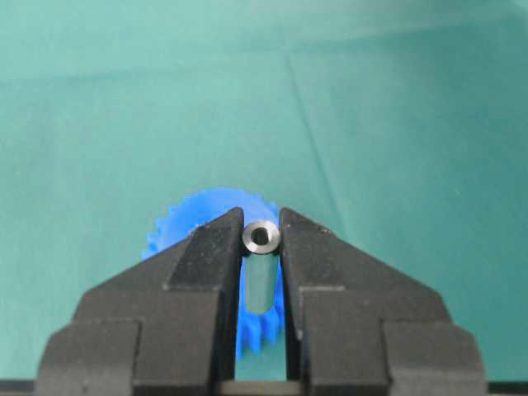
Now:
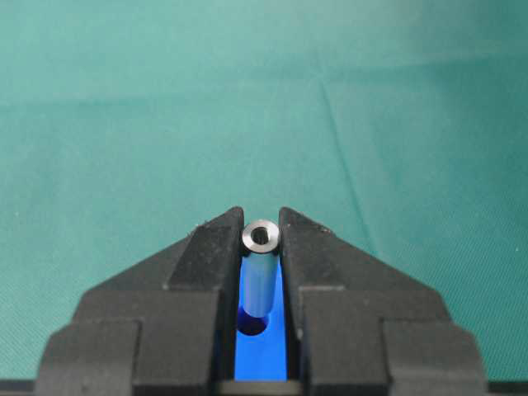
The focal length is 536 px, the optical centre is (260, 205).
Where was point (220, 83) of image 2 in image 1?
[196, 59]
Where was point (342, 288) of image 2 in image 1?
on the gripper
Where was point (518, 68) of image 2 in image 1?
[462, 40]
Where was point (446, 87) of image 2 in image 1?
[398, 58]
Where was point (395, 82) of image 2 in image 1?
[353, 55]
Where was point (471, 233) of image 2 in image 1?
[417, 179]
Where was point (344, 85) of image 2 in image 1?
[307, 58]
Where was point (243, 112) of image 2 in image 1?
[217, 83]
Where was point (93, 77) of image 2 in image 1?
[82, 56]
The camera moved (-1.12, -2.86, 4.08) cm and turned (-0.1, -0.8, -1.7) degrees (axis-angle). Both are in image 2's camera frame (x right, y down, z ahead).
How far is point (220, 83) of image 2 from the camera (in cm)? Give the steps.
In image 1: (196, 59)
Lens distortion: small
With the camera's turn undone = (196, 59) rotated by (0.1, 0.8, 1.7) degrees = (208, 56)
Parallax in y = 56 - 83 = -27 px
Pixels from centre = 56 - 205 = -149 px
Depth = (focal length * move down - pixels from centre * move ahead) / parallax = (536 * (-2.86) - (-149) * 4.08) / (-27) = (-1532.96 - (-607.92)) / (-27) = -925.04 / (-27) = 34.3 cm
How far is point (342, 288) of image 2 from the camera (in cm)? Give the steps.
In image 1: it moves with the camera, so can't triangulate
Depth by eye ≈ 9.7 cm
